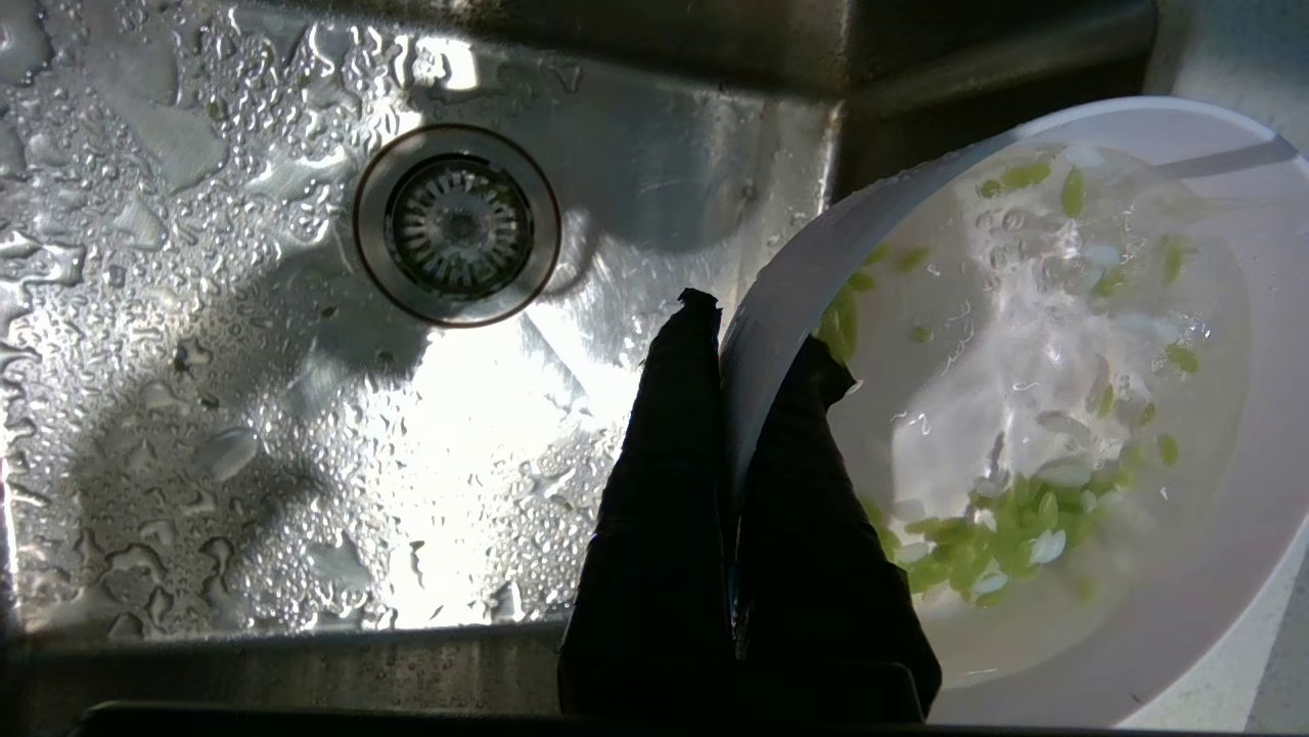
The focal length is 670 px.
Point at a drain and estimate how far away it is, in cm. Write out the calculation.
Pixel: (456, 213)
Opposite edges: (355, 226), (557, 226)
Size in the image = 557 - 355 = 202 px
Real size ~ 11.9 cm
Distance from the camera = focal length * real size / size in the image = 670 * 11.9 / 202 = 39.5 cm
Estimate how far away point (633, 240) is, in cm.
43.9
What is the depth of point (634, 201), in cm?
43.3
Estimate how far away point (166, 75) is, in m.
0.338
